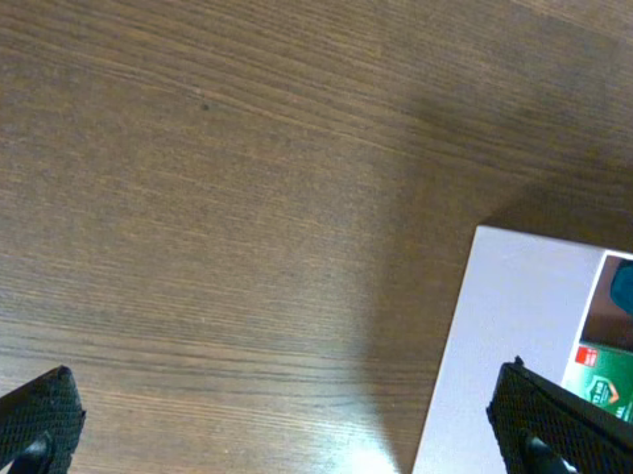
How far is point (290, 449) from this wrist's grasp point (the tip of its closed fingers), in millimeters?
211

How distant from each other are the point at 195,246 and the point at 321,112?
0.352 ft

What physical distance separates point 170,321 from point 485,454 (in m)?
0.190

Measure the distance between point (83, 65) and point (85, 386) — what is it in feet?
0.595

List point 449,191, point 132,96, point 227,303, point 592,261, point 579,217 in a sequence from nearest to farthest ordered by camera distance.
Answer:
point 592,261 → point 132,96 → point 227,303 → point 449,191 → point 579,217

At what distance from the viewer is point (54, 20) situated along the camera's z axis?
8.39 inches

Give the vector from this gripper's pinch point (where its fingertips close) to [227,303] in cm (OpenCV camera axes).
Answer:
(-4.7, 0.6, 15.9)

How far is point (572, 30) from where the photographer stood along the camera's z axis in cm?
28.1

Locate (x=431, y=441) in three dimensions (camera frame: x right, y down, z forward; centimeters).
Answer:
(7.5, 13.4, 28.4)

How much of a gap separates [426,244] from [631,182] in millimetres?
155

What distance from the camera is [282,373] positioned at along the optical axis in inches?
10.57

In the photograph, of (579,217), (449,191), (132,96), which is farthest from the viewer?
(579,217)

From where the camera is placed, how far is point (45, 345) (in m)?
0.233

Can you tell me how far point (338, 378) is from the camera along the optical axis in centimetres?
27.8

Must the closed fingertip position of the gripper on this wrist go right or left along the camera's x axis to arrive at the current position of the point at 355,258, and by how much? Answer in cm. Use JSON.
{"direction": "right", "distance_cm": 3.1}

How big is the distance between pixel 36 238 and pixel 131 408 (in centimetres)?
11.4

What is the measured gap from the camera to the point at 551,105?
0.935 ft

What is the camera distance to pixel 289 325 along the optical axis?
0.265 meters

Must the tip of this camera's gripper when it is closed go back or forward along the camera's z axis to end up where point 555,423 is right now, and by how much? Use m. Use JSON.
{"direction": "back", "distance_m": 0.019}

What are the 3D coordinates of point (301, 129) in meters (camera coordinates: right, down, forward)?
(-0.009, -0.063, 0.250)

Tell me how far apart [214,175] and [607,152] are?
0.262 m

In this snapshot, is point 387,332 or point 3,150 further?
point 387,332

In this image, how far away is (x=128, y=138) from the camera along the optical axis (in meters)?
0.229

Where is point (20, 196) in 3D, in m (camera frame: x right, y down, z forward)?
(-0.160, -0.022, 0.221)

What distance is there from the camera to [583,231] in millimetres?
304

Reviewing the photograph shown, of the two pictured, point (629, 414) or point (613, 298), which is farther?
point (613, 298)

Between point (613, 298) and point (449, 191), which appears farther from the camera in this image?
point (613, 298)
